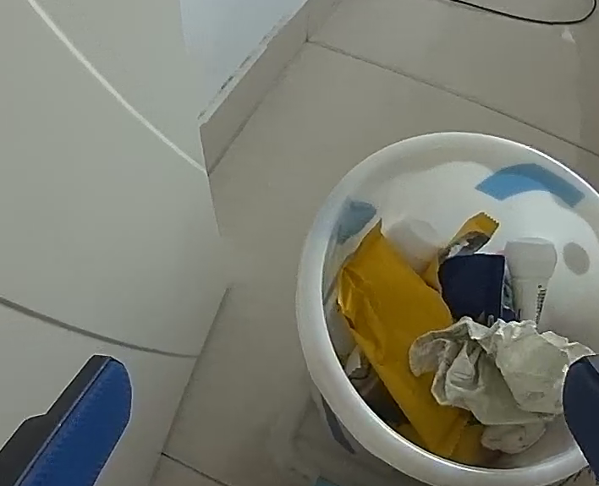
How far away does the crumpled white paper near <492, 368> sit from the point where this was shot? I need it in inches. Roughly 9.4 in from the viewpoint.
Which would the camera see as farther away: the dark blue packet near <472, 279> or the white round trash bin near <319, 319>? The more distant is the dark blue packet.
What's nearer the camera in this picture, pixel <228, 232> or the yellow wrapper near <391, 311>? The yellow wrapper near <391, 311> is nearer the lens.
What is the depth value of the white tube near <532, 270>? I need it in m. About 0.278 m.
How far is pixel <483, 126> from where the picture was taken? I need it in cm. Somewhere near 68.0 cm.
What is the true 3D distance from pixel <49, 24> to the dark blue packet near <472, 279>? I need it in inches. 9.7 in
